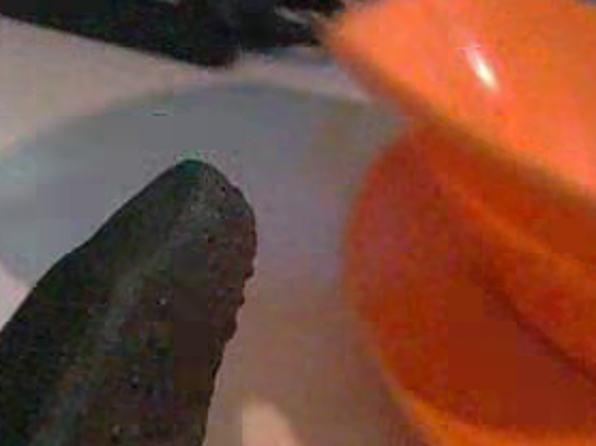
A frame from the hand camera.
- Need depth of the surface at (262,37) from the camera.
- Its depth is about 381 millimetres.
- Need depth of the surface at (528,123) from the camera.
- Its depth is about 243 millimetres.
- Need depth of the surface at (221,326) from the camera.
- Its depth is about 100 millimetres.
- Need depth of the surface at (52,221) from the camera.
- Its depth is about 233 millimetres.
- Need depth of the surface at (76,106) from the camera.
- Its depth is about 305 millimetres.
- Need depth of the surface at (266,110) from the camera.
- Its depth is about 325 millimetres.
